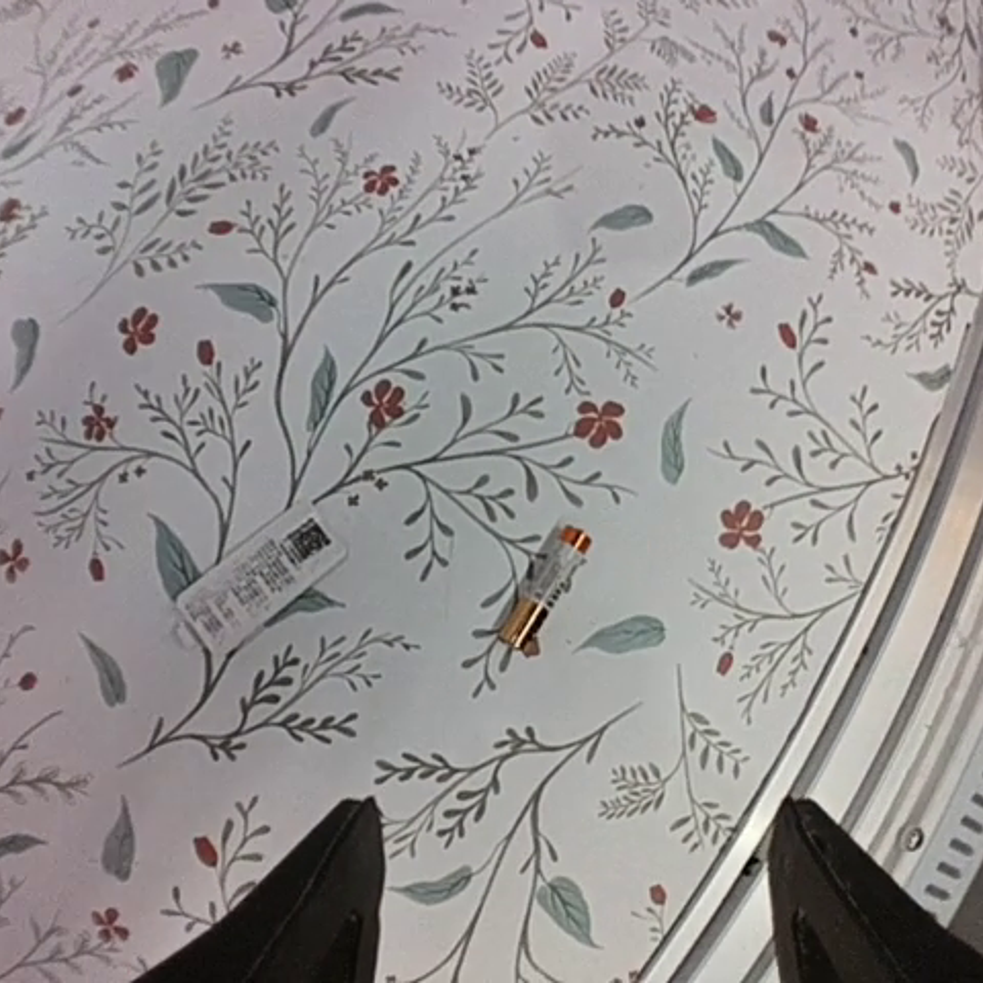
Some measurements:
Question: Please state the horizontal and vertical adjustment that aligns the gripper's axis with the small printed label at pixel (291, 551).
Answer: left by 9.1 cm and down by 2.1 cm

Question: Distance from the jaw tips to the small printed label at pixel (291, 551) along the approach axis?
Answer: about 11.7 cm

